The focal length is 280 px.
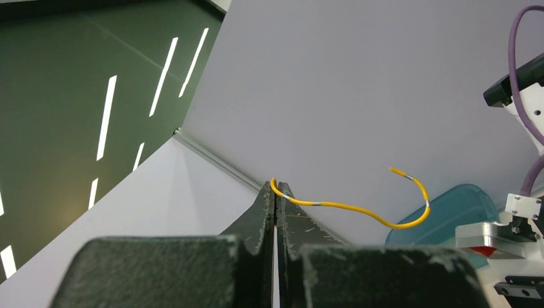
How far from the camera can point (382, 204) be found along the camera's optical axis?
96.5 centimetres

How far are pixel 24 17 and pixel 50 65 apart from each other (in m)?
0.222

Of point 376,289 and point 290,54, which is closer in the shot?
point 376,289

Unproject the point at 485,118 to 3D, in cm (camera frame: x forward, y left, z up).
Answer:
(72.2, -55.0, 9.4)

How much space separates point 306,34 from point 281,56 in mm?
93

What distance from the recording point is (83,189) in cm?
179.7

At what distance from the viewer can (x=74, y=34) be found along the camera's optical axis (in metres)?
1.420

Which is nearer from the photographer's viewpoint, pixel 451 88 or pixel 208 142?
pixel 451 88

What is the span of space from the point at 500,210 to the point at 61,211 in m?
2.199

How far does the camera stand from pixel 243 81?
860 millimetres

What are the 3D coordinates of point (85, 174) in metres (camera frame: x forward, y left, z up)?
(1.771, 1.232, -0.130)

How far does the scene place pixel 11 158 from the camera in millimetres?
1345

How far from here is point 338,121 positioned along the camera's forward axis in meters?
0.846

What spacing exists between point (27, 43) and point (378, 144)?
61.08 inches

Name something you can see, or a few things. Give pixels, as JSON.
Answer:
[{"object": "yellow wire", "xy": [346, 206]}]

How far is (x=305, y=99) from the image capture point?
836 mm

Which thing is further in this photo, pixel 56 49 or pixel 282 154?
pixel 56 49

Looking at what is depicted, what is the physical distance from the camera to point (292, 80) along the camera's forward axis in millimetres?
815
